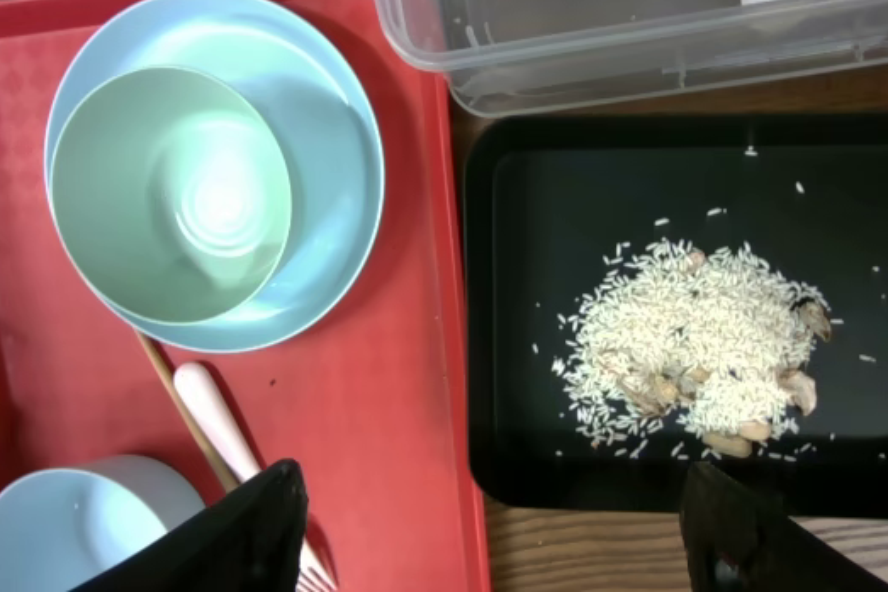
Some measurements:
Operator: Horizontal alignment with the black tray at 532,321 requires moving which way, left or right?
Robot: Right.
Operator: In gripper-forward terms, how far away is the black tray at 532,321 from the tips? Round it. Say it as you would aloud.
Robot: Nineteen centimetres.
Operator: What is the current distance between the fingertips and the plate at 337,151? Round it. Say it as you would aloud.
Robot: Twenty-four centimetres.
